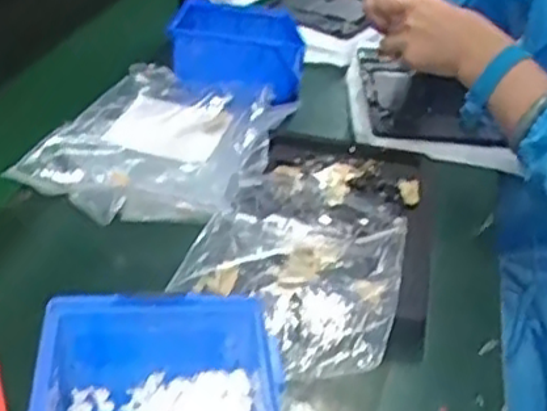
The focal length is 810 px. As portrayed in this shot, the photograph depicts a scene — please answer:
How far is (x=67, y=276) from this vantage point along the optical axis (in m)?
0.655

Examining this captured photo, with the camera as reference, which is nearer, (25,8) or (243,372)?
(243,372)

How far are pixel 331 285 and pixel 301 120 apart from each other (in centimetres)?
28.3

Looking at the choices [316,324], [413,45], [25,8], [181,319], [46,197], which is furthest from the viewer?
[25,8]

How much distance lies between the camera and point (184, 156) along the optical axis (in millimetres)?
754

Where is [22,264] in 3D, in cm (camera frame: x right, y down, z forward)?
(-20.1, 4.7, 64.9)

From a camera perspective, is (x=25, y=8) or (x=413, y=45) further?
(x=25, y=8)

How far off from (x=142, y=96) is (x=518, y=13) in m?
0.566

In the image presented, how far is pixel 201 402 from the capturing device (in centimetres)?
47.6

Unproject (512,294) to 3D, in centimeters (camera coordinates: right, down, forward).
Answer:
(25.8, 9.6, 87.8)

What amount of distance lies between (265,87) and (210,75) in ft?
0.196

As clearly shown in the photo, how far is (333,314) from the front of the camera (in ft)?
1.762

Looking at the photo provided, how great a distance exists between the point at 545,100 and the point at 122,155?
365mm

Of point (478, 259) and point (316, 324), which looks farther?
point (478, 259)

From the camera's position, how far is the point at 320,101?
2.865 ft

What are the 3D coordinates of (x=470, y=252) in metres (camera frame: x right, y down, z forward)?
(0.167, 0.040, 0.690)

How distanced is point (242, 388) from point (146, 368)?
0.058 m

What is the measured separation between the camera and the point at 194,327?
47.3 centimetres

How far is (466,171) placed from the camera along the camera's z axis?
2.490 feet

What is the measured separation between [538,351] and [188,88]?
44.2 cm

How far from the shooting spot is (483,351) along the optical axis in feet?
1.786

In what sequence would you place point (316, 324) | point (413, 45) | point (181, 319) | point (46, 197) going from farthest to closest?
1. point (413, 45)
2. point (46, 197)
3. point (316, 324)
4. point (181, 319)

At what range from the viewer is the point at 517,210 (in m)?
0.793
